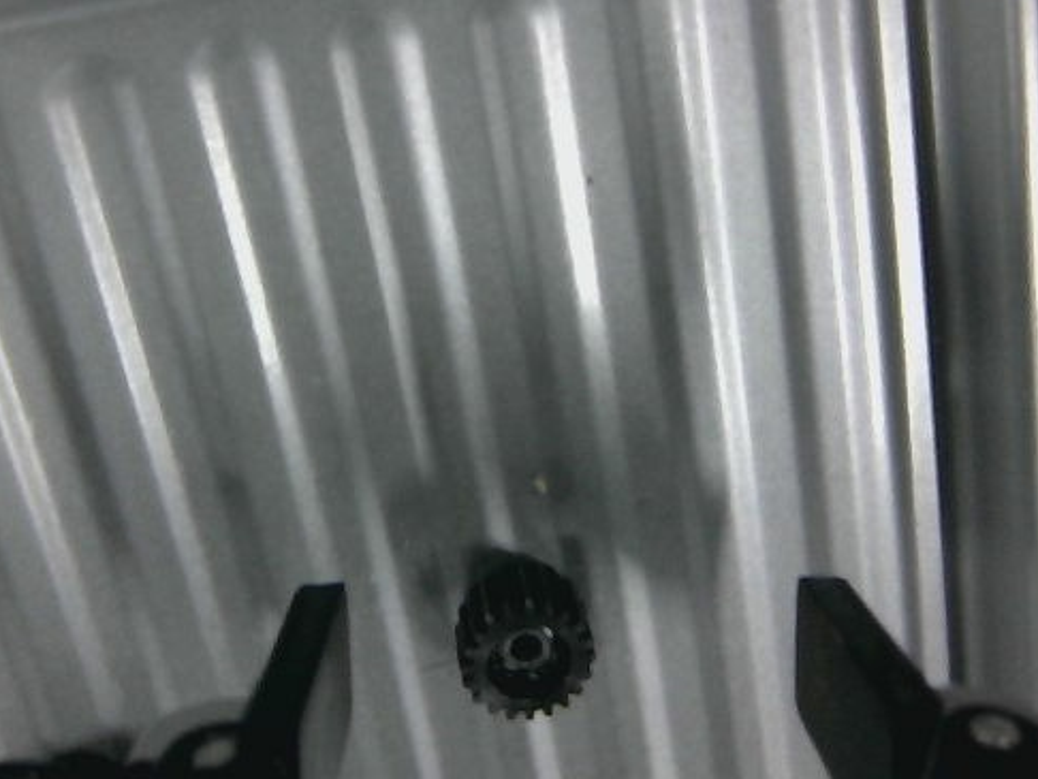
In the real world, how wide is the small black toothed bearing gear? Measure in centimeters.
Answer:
2.0 cm.
